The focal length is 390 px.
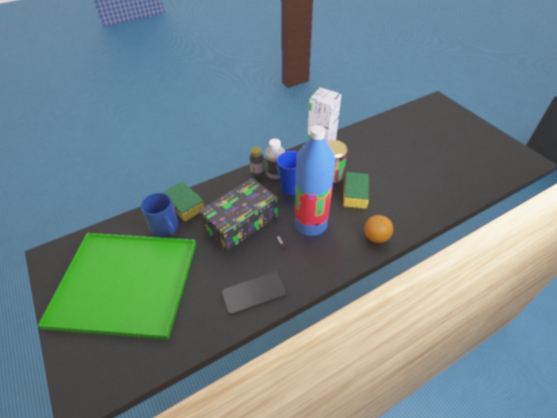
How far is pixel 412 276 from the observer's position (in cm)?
53.1

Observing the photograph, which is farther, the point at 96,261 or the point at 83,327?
the point at 96,261

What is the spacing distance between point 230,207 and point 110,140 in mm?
1817

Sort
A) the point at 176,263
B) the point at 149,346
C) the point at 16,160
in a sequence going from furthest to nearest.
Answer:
1. the point at 16,160
2. the point at 176,263
3. the point at 149,346

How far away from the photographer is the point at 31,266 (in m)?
0.97

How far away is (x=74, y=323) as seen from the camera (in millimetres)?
866

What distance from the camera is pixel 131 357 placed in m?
0.82

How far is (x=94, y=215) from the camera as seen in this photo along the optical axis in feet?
6.76

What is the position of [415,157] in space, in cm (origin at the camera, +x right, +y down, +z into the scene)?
(43.7, -16.5, 122.7)

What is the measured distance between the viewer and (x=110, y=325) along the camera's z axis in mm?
862

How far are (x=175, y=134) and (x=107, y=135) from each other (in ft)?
1.45

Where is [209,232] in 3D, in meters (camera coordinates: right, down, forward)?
(-0.183, 0.061, 1.023)

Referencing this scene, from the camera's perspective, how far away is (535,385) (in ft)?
4.79

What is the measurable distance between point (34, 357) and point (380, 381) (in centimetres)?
139.5

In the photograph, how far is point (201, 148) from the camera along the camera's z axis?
2420 millimetres

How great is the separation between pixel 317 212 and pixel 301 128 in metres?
1.67

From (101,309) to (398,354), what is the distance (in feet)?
2.17

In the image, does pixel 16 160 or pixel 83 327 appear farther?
pixel 16 160

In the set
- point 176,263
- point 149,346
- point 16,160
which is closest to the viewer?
point 149,346

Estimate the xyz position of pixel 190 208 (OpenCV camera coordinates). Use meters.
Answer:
(-0.238, -0.003, 1.047)

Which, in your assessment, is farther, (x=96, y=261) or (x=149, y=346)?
(x=96, y=261)

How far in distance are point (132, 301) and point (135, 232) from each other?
0.21 meters

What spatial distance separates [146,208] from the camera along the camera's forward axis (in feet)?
3.34
